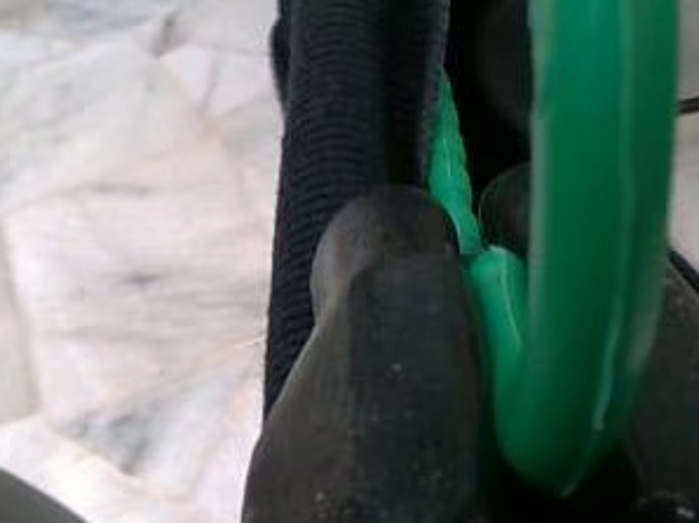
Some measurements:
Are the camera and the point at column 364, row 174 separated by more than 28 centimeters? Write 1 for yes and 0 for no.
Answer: 0
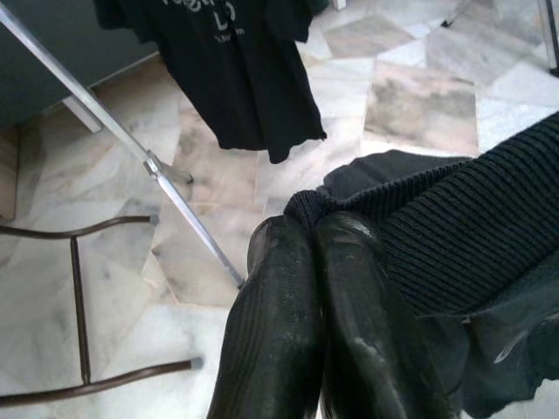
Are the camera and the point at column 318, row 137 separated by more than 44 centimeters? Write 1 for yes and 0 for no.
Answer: 1
